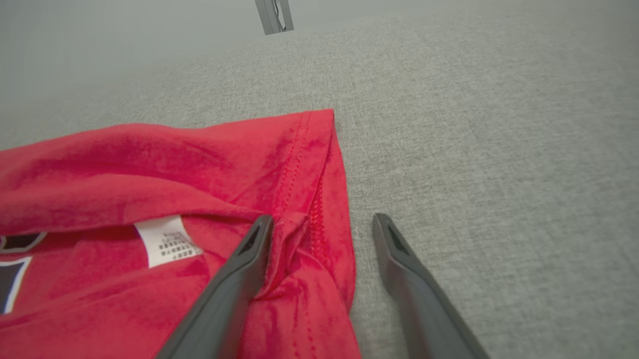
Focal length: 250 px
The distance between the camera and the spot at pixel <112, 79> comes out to 28.4 centimetres.
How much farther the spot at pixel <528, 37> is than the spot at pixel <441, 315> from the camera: 11.3 centimetres.
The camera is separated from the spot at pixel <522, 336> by 7.3 centimetres.
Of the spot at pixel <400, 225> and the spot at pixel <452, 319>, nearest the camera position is the spot at pixel <452, 319>.
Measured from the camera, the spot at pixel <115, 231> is 11.1 centimetres away.
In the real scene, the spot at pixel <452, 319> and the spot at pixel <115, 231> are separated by 13.6 centimetres, point to point.
